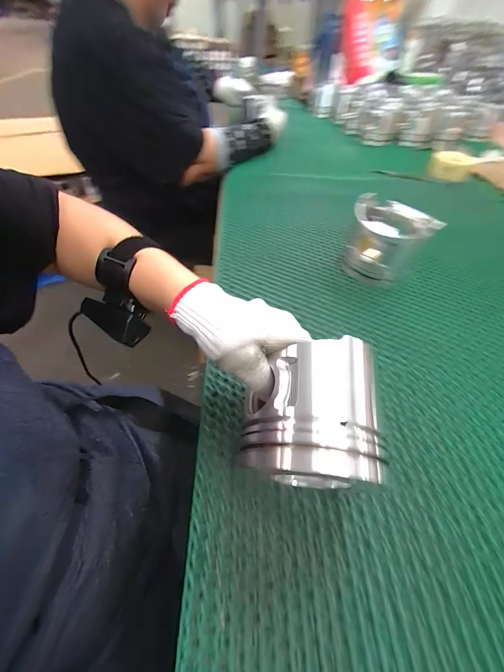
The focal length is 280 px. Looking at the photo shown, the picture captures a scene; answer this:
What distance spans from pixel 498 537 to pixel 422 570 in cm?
7.7

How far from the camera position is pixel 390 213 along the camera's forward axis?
437 millimetres

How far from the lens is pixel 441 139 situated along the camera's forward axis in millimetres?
892

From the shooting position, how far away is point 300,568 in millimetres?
221

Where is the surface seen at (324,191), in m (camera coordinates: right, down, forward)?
(0.167, -0.333, 0.645)

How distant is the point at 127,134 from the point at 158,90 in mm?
121

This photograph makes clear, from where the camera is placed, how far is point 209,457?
0.896 ft

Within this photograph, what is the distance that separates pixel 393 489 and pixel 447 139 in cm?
112.1

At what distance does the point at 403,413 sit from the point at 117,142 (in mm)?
801

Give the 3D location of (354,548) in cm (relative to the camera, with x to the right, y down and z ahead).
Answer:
(8.5, 17.6, 23.1)

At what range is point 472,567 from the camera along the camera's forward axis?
223mm

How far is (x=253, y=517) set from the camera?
0.242 m

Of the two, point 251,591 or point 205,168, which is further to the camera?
point 205,168

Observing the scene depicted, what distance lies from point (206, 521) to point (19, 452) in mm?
152

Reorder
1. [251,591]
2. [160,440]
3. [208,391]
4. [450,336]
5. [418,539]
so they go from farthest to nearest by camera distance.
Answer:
[160,440], [450,336], [208,391], [418,539], [251,591]

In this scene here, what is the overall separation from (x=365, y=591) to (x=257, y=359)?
196mm

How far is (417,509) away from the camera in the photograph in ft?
0.817

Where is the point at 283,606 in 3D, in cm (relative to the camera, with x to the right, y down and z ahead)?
(2.3, 20.0, 20.5)

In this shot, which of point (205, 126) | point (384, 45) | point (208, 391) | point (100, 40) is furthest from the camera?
point (384, 45)

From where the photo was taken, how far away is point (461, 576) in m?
0.220

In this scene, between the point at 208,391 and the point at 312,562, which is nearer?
the point at 312,562

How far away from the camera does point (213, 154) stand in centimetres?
69.2

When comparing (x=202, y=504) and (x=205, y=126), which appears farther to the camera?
(x=205, y=126)
